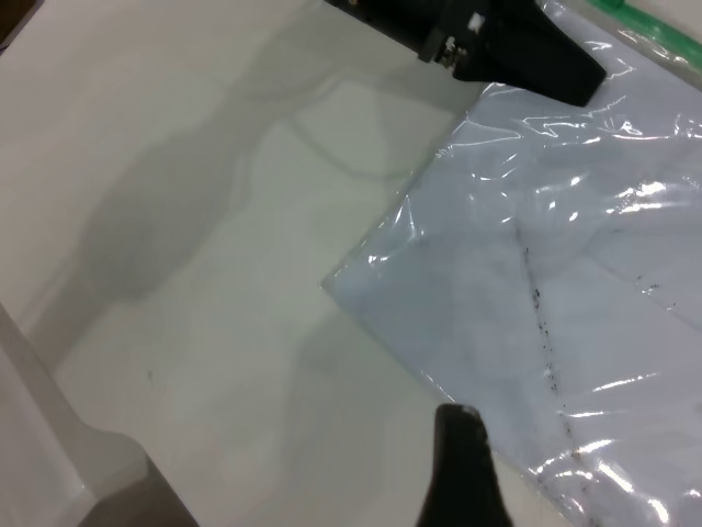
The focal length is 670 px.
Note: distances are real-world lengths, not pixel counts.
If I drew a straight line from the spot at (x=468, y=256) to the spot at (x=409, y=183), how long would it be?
It comes to 6.2 centimetres.
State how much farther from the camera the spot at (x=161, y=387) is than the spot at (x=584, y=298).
Around 9.7 centimetres deeper.
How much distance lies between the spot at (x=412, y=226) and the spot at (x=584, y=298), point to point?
It's about 10.6 centimetres.
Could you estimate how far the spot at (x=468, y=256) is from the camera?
Close to 38.0 centimetres.
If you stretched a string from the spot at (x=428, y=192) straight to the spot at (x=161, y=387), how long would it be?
I'd say 21.6 centimetres.
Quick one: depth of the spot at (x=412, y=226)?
Close to 40.0 centimetres.
